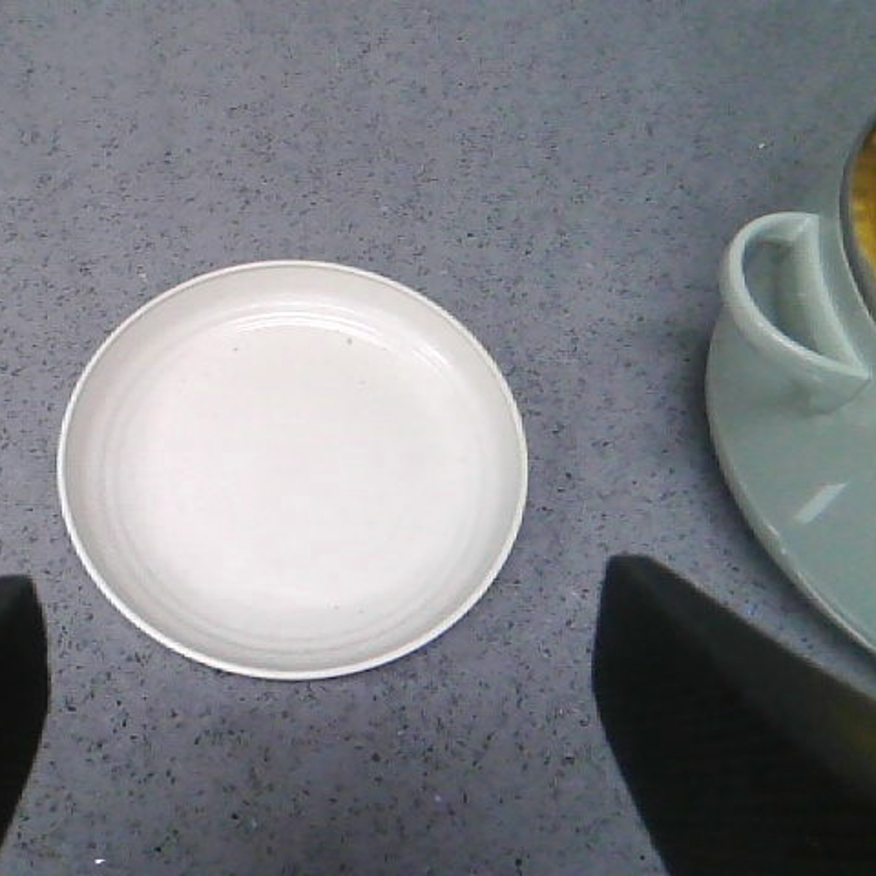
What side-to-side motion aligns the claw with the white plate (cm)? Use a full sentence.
To be in line with the white plate, the fingertips should slide 0.8 cm to the left.
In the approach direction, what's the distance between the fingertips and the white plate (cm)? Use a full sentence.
Only counting the approach direction, the white plate is forward of the fingertip plane by 26.6 cm.
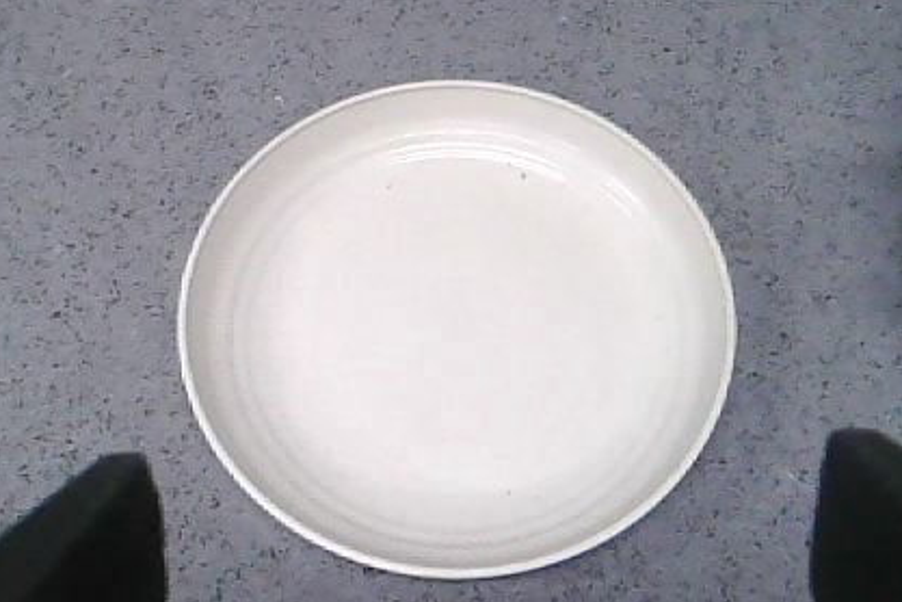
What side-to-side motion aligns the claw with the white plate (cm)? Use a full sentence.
To be in line with the white plate, the fingertips should slide 0.6 cm to the left.
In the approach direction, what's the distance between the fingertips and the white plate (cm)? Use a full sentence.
Only counting the approach direction, the white plate is forward of the fingertip plane by 25.9 cm.
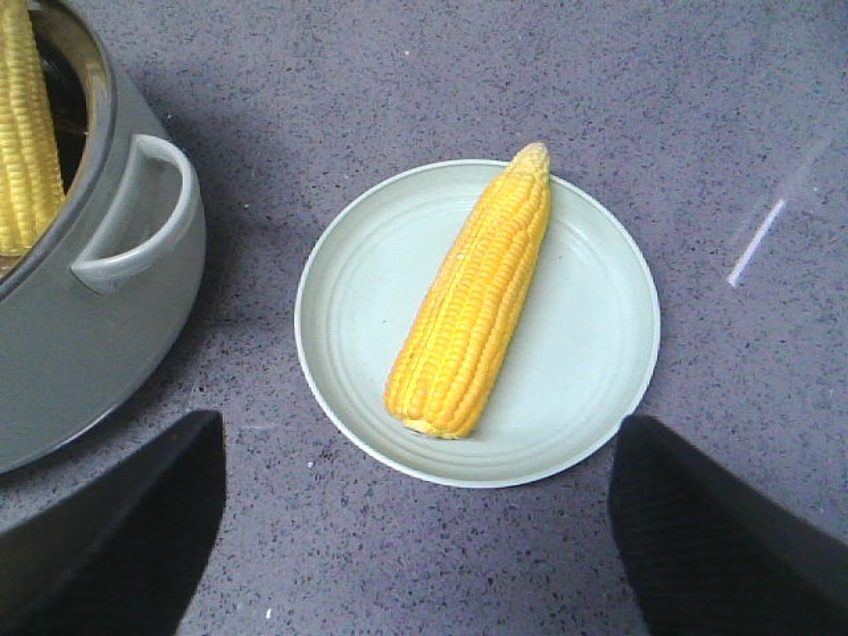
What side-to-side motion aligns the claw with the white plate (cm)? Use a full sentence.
To be in line with the white plate, the fingertips should slide 8.8 cm to the right.
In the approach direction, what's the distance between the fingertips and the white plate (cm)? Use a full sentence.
Only counting the approach direction, the white plate is forward of the fingertip plane by 22.4 cm.
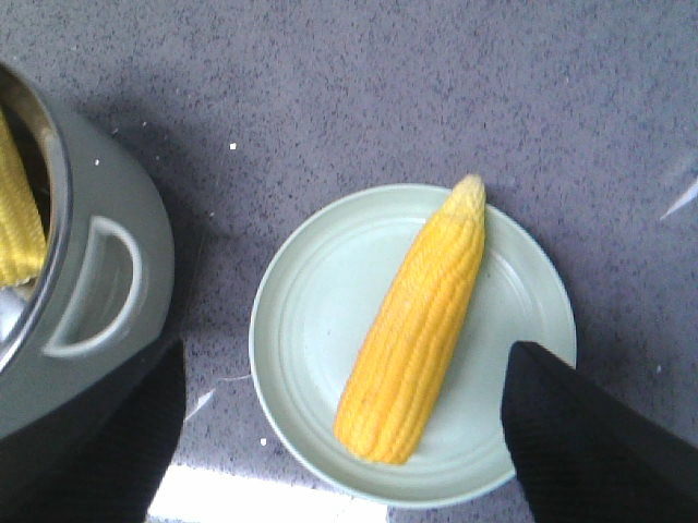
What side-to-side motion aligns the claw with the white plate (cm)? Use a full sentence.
To be in line with the white plate, the fingertips should slide 1.4 cm to the left.
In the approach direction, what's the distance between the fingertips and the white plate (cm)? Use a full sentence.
Only counting the approach direction, the white plate is forward of the fingertip plane by 23.3 cm.
